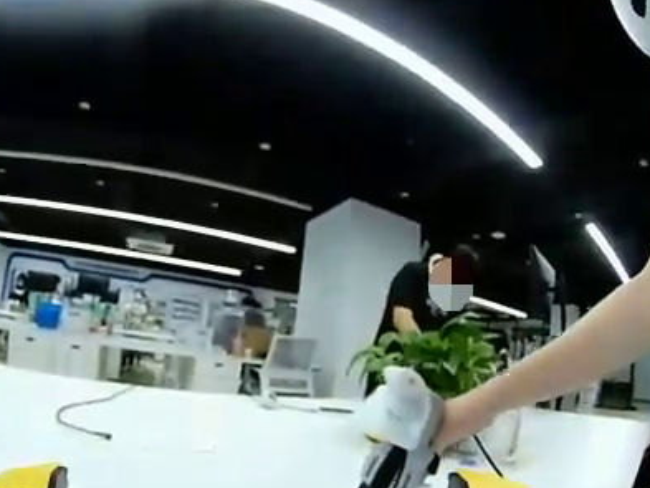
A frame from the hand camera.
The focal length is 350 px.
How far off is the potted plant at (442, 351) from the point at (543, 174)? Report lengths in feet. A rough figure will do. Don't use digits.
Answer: nine feet
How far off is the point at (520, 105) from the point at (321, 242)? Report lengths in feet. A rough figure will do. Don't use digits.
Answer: eight feet
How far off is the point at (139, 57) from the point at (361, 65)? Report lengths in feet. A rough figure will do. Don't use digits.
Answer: five feet
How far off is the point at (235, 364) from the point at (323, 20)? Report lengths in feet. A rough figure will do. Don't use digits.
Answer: eight feet
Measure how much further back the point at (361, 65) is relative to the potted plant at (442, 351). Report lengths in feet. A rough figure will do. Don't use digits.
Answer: four feet
